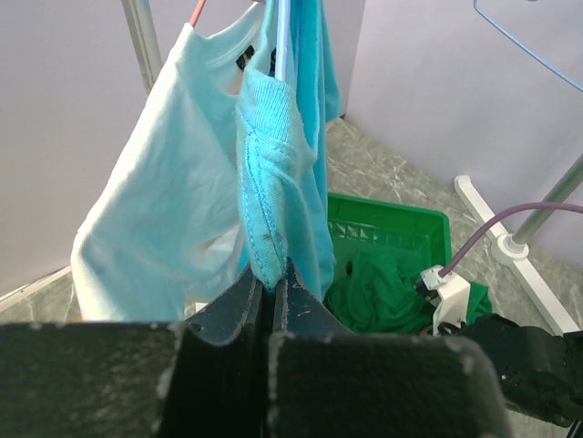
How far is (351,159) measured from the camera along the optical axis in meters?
0.81

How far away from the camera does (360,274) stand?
1.702ft

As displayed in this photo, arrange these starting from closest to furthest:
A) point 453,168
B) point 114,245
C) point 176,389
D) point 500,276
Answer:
point 176,389 < point 114,245 < point 500,276 < point 453,168

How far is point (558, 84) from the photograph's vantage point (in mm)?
549

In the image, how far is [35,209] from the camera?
532 mm

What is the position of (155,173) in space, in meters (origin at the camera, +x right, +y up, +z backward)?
(-0.095, 0.033, -0.250)

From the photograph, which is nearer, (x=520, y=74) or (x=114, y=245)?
(x=114, y=245)

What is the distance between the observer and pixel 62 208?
1.842ft

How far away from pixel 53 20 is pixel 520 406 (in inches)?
24.39

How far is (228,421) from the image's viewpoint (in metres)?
0.06

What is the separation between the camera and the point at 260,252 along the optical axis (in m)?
0.11

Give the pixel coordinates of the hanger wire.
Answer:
[281,41]

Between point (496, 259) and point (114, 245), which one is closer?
point (114, 245)

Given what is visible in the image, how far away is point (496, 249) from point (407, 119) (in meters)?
0.34

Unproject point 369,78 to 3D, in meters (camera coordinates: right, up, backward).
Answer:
(0.182, 0.326, -0.816)

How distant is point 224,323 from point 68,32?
496 mm

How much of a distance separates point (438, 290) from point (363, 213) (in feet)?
1.00

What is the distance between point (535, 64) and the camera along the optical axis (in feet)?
1.84
